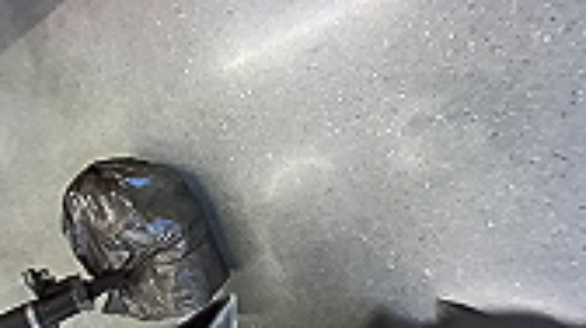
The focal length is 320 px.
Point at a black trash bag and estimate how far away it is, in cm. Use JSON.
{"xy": [137, 232], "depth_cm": 58.8}
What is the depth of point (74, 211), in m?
0.61
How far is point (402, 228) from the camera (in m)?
0.52
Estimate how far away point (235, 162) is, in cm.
63.2
